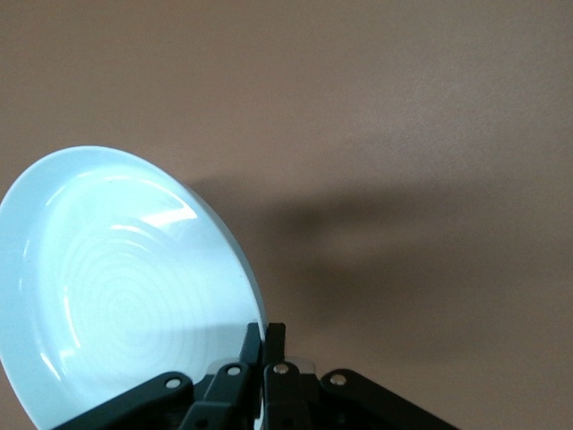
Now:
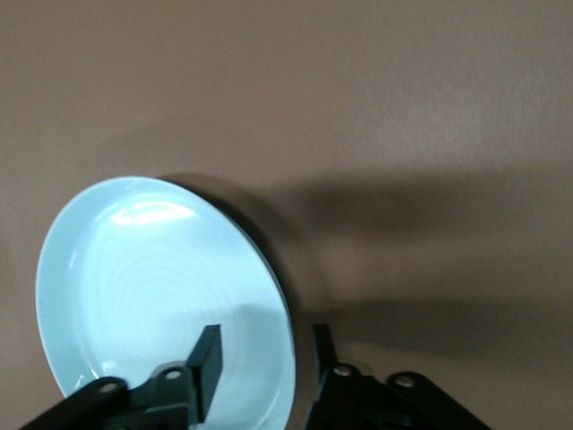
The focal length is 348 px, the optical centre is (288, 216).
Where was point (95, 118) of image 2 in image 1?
[209, 134]
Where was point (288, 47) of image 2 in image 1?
[351, 90]
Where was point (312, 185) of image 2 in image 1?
[367, 172]
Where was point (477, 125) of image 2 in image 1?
[463, 135]
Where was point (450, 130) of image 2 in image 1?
[449, 137]
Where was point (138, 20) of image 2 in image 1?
[244, 70]
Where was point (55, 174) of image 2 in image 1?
[174, 173]
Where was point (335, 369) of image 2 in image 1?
on the gripper
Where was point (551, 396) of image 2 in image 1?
[509, 283]
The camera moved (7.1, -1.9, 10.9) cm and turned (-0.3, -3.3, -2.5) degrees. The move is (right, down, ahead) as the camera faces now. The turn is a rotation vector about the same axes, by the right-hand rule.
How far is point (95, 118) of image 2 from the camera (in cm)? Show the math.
Same point in image 1: (209, 134)
Lens distortion: small
Corrected for the turn = (209, 134) rotated by (0.3, 3.3, 2.5) degrees = (233, 130)
Disparity in x = 233 − 95 = 138 px
Pixels from centre = 233 − 288 = -55 px
Depth = (focal length × move right − pixels from centre × move ahead) / disparity = (348 × 7.1 − (-55) × 10.9) / 138 = (2470.8 − (-599.5)) / 138 = 3070.3 / 138 = 22.2 cm
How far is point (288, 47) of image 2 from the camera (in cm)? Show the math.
Same point in image 1: (351, 90)
Lens distortion: small
Corrected for the turn = (351, 90) rotated by (0.3, 3.3, 2.5) degrees = (378, 90)
Disparity in x = 378 − 288 = 90 px
Pixels from centre = 378 − 288 = 90 px
Depth = (focal length × move right − pixels from centre × move ahead) / disparity = (348 × 7.1 − 90 × 10.9) / 90 = (2470.8 − 981) / 90 = 1489.8 / 90 = 16.6 cm
